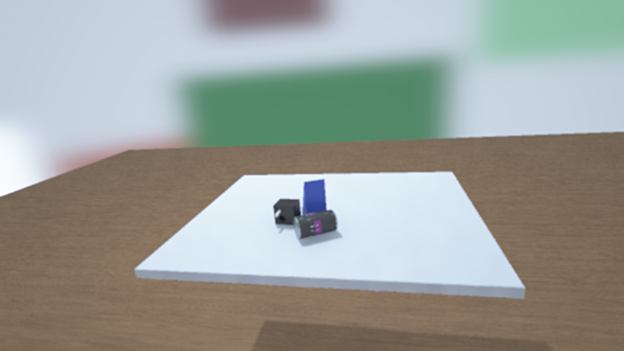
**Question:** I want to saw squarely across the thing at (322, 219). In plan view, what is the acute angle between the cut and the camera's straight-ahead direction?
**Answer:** roughly 18 deg

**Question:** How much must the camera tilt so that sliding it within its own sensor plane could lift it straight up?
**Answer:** roughly 18 deg

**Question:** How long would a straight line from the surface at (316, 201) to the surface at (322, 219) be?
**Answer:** roughly 7.9 centimetres

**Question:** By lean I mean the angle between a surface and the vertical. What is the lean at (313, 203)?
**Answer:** roughly 0 deg

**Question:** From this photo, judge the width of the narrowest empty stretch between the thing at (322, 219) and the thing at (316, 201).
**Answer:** roughly 1.1 centimetres

